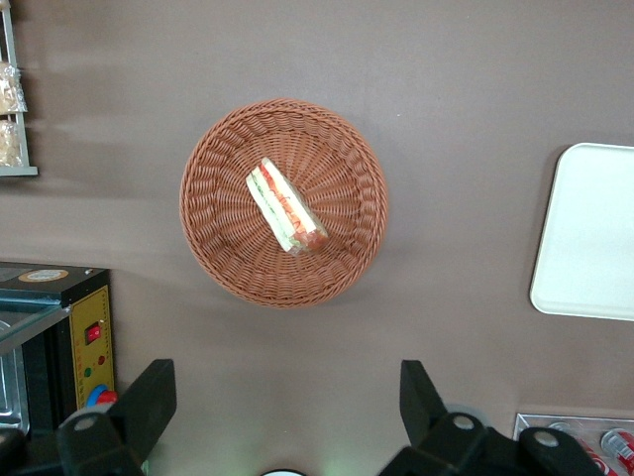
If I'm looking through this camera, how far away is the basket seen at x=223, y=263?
582 mm.
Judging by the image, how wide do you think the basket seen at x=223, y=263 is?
291 mm.
